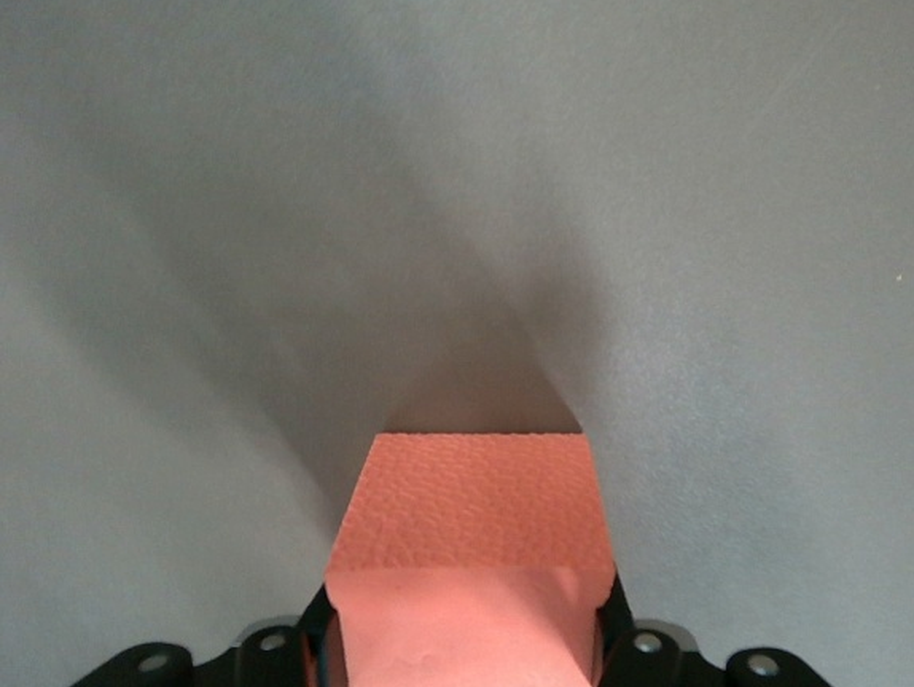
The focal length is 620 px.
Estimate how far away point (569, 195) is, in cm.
15.6
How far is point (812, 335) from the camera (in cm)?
17.1
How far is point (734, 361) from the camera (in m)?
0.173
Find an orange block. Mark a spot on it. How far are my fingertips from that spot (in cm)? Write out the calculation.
Where the fingertips would meet: at (475, 608), depth ≈ 16.4 cm
Orange block: at (468, 574), depth ≈ 12.6 cm
Ahead = object depth − fingertip depth = 12.6 − 16.4 = -3.8 cm
Right of the fingertips ≈ 0.1 cm
Down from the fingertips ≈ -2.2 cm
Distance = √(ahead² + right² + down²) = √((-3.8)² + 0.1² + (-2.2)²) = 4.4 cm
